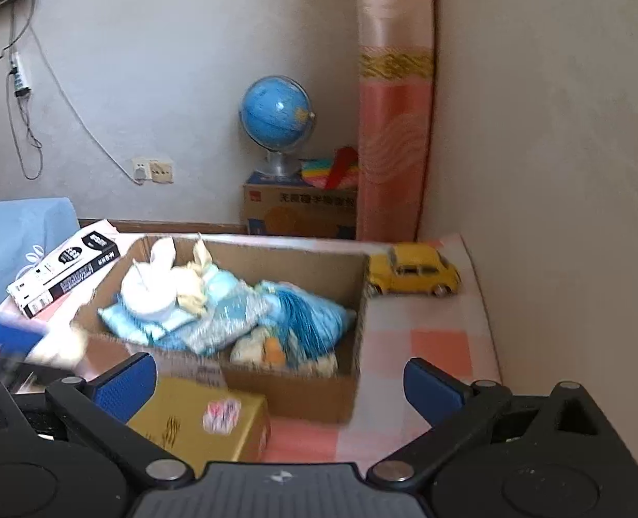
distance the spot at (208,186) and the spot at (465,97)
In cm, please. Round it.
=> 105 centimeters
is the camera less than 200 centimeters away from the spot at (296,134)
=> yes
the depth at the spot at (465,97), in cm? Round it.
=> 50 centimeters
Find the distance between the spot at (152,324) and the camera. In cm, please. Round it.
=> 29 centimeters
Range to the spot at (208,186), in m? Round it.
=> 1.35 meters
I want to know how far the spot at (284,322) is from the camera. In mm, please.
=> 317 millimeters
